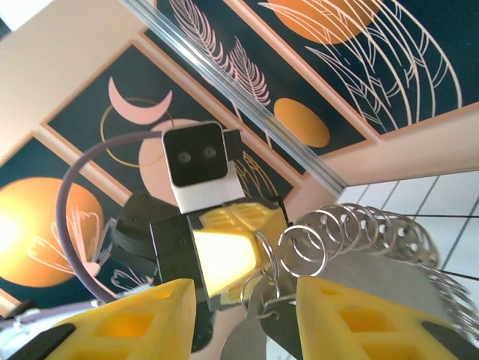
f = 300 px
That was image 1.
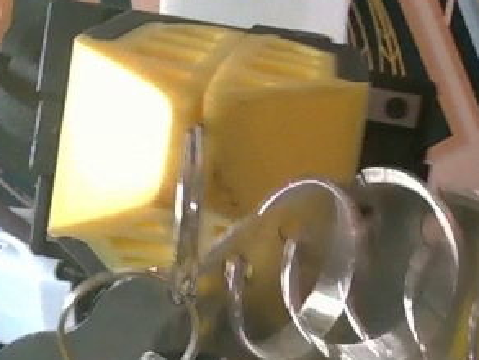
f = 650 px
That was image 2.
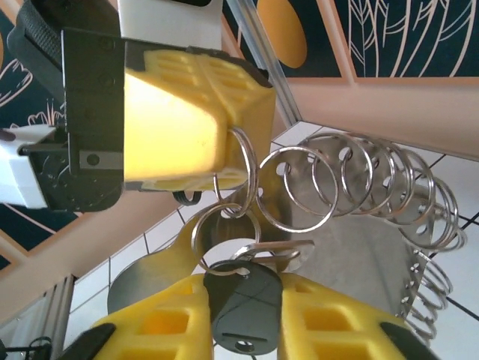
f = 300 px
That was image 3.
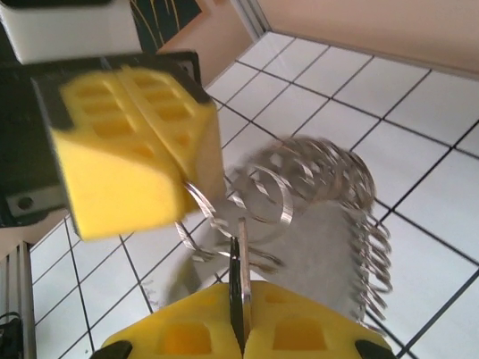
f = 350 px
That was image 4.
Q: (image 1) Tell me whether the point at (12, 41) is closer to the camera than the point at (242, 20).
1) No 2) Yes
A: 1
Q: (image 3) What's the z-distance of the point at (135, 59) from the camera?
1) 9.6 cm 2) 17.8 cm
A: 1
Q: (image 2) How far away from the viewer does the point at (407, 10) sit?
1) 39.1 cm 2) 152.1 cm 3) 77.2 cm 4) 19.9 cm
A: 3
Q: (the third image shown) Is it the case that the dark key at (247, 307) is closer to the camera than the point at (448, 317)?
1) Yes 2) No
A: 1
